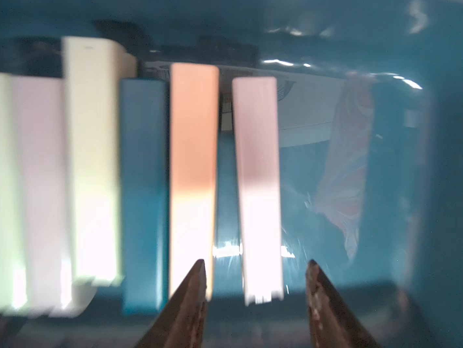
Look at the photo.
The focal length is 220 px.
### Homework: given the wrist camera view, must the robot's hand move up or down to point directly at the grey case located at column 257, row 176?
up

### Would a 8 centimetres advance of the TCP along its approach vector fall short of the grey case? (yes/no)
No.

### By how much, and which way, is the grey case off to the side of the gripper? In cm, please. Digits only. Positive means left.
-0.3

